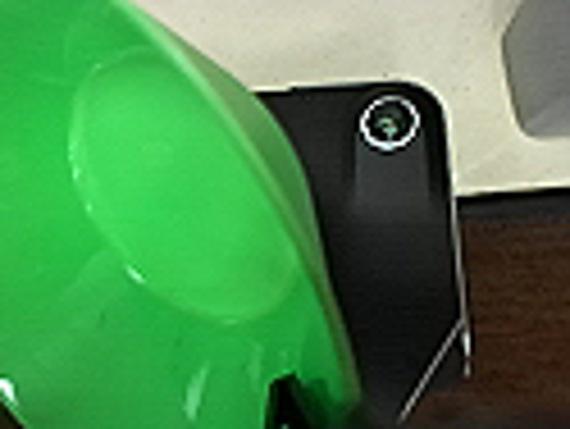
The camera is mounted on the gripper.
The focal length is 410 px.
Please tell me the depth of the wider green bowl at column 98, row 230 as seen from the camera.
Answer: From where the picture was taken, the wider green bowl at column 98, row 230 is about 19cm away.
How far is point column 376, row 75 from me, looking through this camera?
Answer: The z-distance from the camera to point column 376, row 75 is 74cm.
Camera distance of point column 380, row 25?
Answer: From the look of it, point column 380, row 25 is 74cm from the camera.
